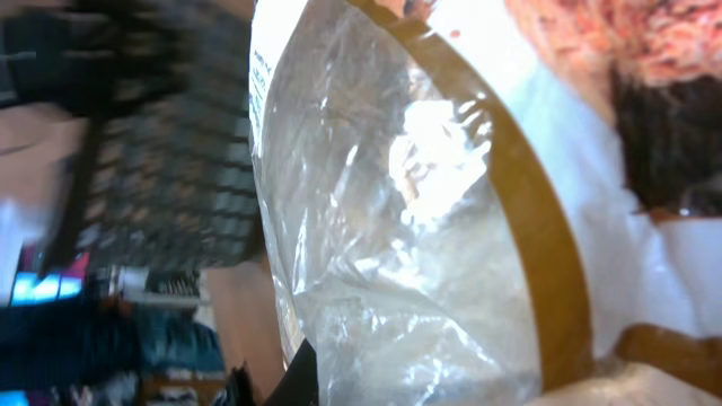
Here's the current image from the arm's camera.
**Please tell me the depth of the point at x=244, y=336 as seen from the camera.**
568 mm

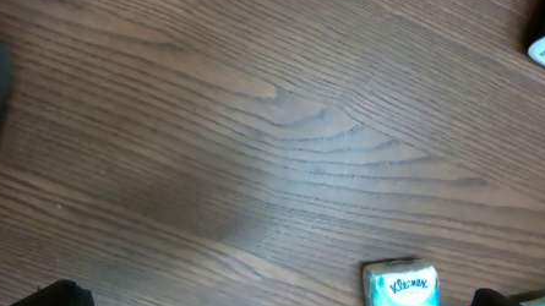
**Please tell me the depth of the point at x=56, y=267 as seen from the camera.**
279 mm

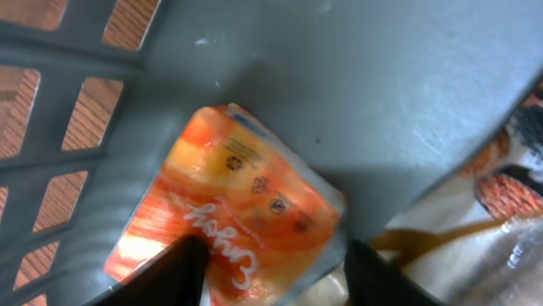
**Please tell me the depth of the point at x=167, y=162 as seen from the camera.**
93 mm

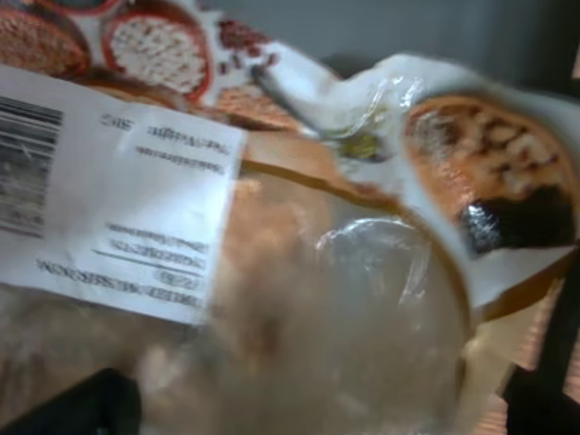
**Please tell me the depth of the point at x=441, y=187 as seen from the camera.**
92 mm

